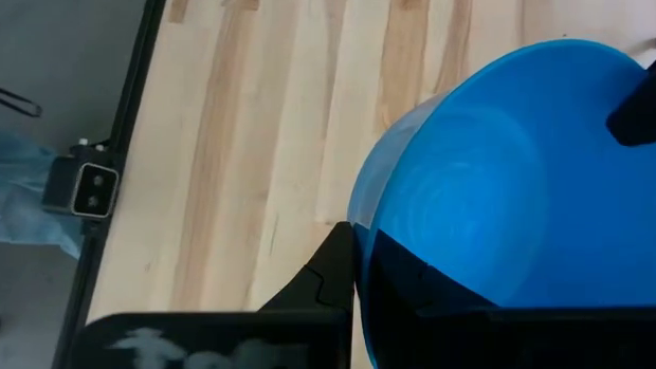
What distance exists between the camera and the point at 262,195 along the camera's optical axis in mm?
324

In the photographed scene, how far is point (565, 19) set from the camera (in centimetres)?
35.4

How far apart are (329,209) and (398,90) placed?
13.7 cm

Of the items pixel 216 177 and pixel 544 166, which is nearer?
pixel 544 166

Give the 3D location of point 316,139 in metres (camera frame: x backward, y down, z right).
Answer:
(-0.332, -0.044, -0.011)

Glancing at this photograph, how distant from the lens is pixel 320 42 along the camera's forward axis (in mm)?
349

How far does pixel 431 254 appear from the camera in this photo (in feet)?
0.451

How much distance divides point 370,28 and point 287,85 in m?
0.106

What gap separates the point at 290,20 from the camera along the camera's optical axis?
1.159 ft

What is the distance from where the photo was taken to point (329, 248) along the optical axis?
0.084 metres

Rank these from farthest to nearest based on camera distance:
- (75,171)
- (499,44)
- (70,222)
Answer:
(499,44)
(70,222)
(75,171)

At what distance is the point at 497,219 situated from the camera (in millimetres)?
142

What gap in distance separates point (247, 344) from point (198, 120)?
334 mm

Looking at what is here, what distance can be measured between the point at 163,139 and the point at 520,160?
1.013 ft

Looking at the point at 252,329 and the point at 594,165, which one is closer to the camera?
the point at 252,329

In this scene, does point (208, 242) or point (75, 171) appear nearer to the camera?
point (75, 171)

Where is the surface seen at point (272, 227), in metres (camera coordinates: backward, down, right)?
(-0.319, 0.040, -0.051)

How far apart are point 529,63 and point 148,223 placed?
0.322m

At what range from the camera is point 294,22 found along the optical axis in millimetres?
353

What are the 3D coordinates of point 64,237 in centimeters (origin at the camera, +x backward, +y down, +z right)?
(-31.3, 4.9, -24.2)

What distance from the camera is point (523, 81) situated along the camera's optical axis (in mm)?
114

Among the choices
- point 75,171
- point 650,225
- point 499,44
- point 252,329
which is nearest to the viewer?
point 252,329

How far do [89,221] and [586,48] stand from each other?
1.224 feet
